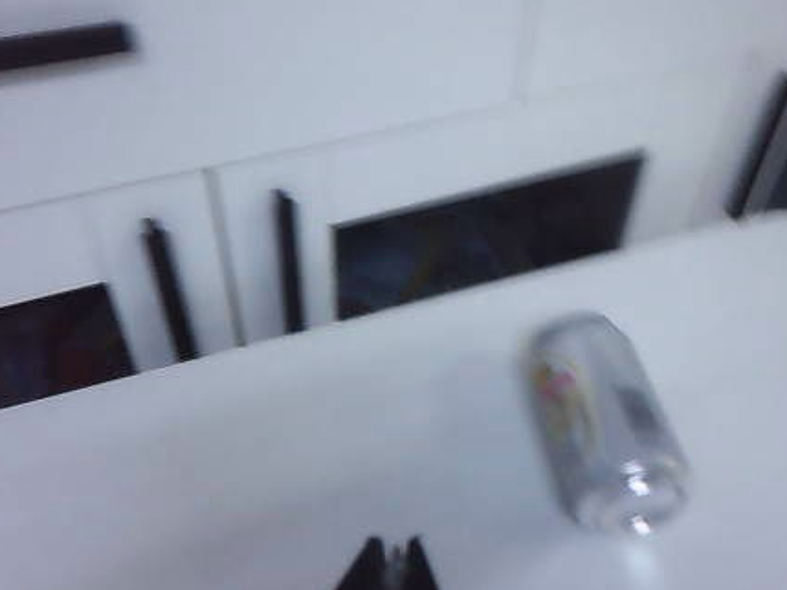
Does the end effector have to travel left to line up with the handle near (155, 237)? Return a boolean.
True
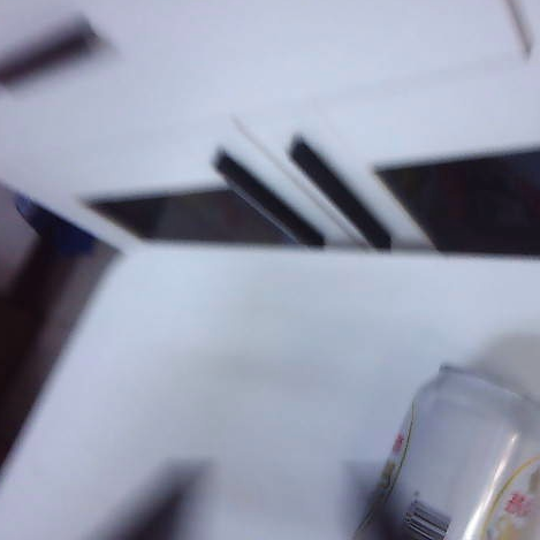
Does the end effector have to travel left to line up with the can? Return a boolean.
False
